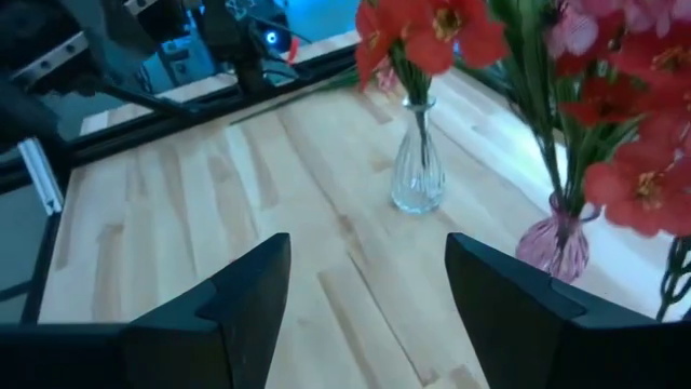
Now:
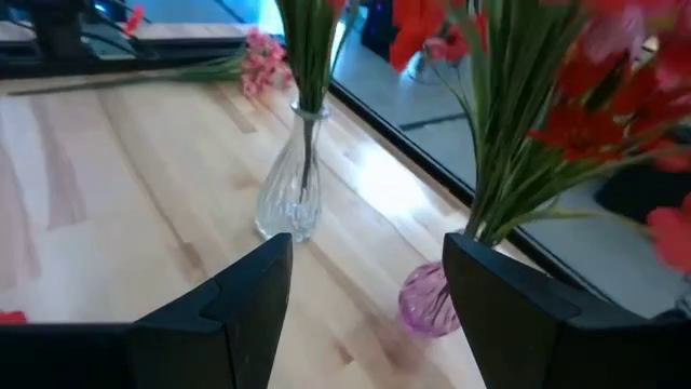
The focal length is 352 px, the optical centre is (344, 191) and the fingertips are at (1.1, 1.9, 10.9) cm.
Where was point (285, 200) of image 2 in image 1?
[411, 177]
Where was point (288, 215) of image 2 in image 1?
[415, 189]
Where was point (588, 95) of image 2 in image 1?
[601, 69]
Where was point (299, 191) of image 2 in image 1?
[421, 168]
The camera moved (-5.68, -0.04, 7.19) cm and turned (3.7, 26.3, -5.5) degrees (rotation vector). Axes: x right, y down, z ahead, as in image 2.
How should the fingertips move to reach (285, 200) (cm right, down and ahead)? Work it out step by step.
Match in image 1: (411, 177)
Lens distortion: small
Corrected for the turn = (411, 177) rotated by (-3.7, -26.3, 5.5) degrees = (246, 199)
Parallax in x = 246 − 285 = -39 px
Pixels from centre = 246 − 344 = -98 px
Depth = (focal length × move right − pixels from centre × move ahead) / parallax = (352 × (-5.68) − (-98) × 7.19) / (-39) = (-1999.36 − (-704.62)) / (-39) = -1294.74 / (-39) = 33.2 cm
Right of the camera = (x − centre x) × depth / focal length = (285 − 344) × 33.2 / 352 = -5.6 cm
Down from the camera = (y − centre y) × depth / focal length = (200 − 191) × 33.2 / 352 = 0.8 cm
Offset = (right, down, depth) − fingertips = (-5.6, 0.8, 33.2) − (1.1, 1.9, 10.9) = (-6.7, -1.1, 22.3) cm
If I closed now, would that point be between the fingertips? no
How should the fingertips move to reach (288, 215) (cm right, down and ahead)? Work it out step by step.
Match in image 1: (415, 189)
Lens distortion: small
Corrected for the turn = (415, 189) rotated by (-3.7, -26.3, 5.5) degrees = (249, 211)
Parallax in x = 249 − 288 = -39 px
Pixels from centre = 249 − 344 = -95 px
Depth = (focal length × move right − pixels from centre × move ahead) / parallax = (352 × (-5.68) − (-95) × 7.19) / (-39) = (-1999.36 − (-683.05)) / (-39) = -1316.31 / (-39) = 33.8 cm
Right of the camera = (x − centre x) × depth / focal length = (288 − 344) × 33.8 / 352 = -5.4 cm
Down from the camera = (y − centre y) × depth / focal length = (215 − 191) × 33.8 / 352 = 2.3 cm
Offset = (right, down, depth) − fingertips = (-5.4, 2.3, 33.8) − (1.1, 1.9, 10.9) = (-6.5, 0.4, 22.9) cm
If I closed now, would that point be between the fingertips? no
